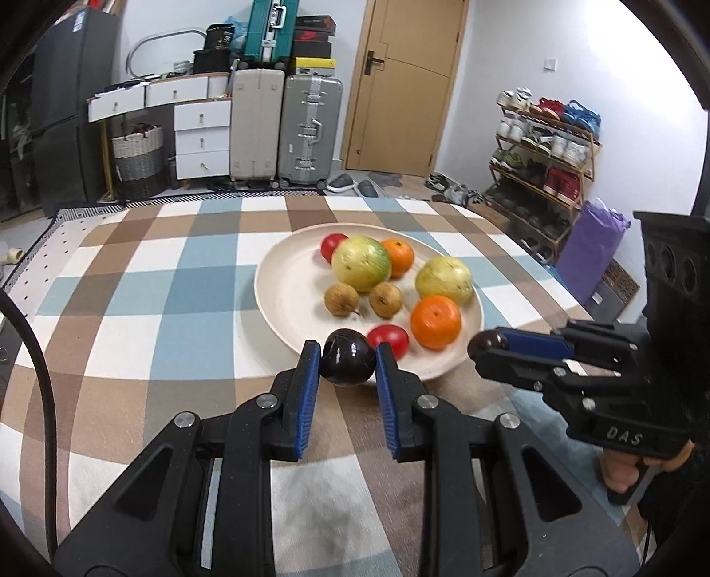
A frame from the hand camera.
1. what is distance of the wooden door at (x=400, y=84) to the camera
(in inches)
71.1 inches
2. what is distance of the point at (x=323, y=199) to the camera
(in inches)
16.6 inches
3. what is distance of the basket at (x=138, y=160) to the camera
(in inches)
45.6 inches
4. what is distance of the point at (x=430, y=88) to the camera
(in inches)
73.5 inches
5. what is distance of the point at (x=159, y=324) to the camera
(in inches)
7.1 inches
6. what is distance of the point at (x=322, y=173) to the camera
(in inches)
64.8 inches
